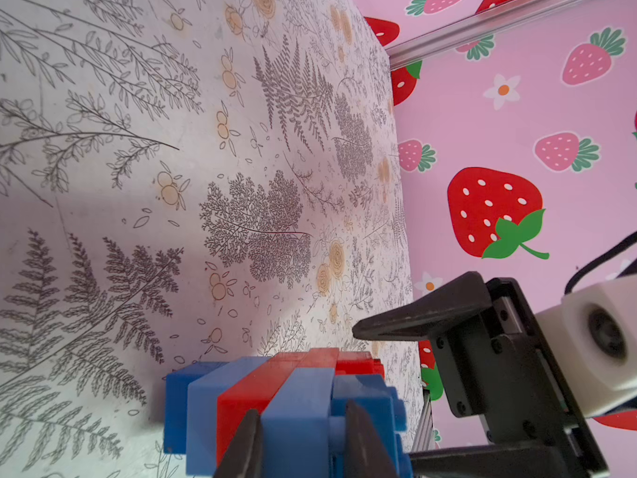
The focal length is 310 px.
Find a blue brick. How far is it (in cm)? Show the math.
Position in the image: (296, 413)
Endpoints: (264, 438), (329, 440)
Apparent span = sqrt((329 - 264)^2 + (440 - 438)^2) = 65 px
Physical span ≈ 1.6 cm
Distance from the camera = focal length * physical span / apparent span = 310 * 1.6 / 65 = 7.6 cm
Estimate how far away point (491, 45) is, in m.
0.63
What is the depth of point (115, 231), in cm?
14.0
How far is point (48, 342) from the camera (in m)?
0.12
